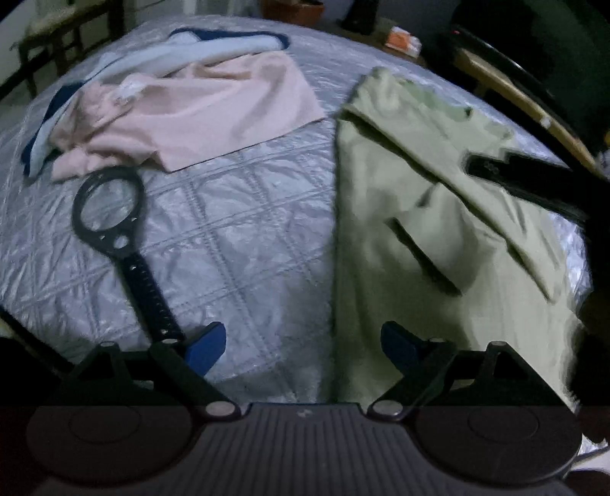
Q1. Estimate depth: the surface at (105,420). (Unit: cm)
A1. 4.6 centimetres

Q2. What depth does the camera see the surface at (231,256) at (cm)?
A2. 19.1 centimetres

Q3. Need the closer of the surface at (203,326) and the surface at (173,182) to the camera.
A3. The surface at (203,326)

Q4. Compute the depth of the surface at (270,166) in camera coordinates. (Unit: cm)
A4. 23.7 centimetres

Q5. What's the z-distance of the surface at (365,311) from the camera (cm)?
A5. 18.6 centimetres

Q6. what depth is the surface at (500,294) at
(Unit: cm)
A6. 22.2 centimetres

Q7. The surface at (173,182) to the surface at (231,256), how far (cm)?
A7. 8.7 centimetres

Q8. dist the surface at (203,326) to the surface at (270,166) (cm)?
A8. 14.5 centimetres

